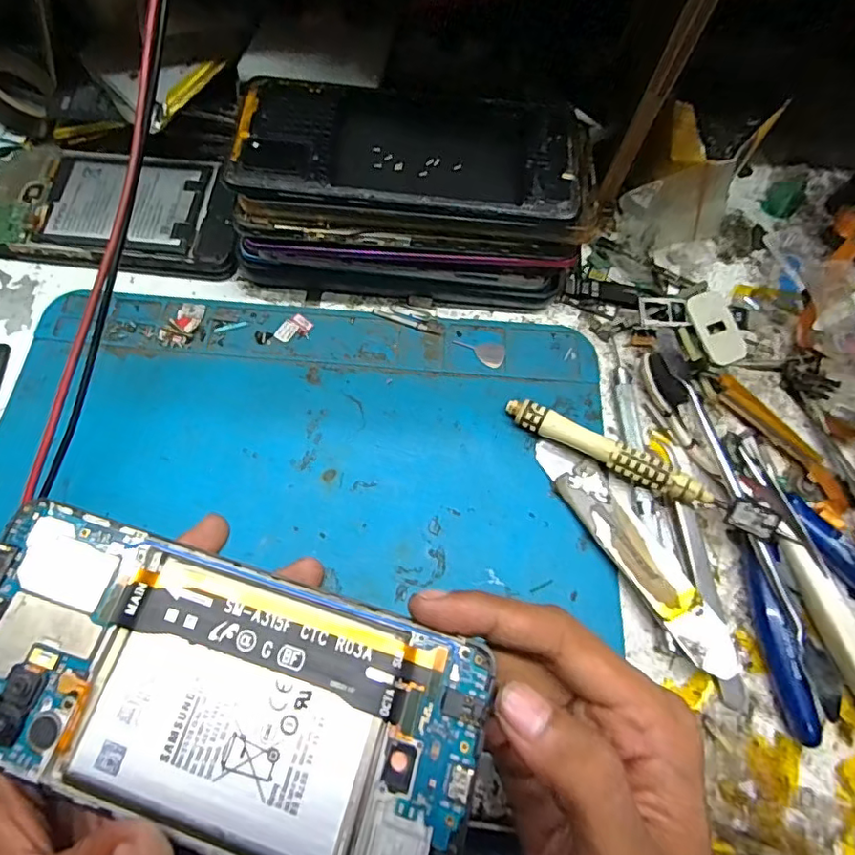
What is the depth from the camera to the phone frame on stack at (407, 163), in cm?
25.0
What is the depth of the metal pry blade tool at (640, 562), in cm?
23.8
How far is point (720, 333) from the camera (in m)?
0.283
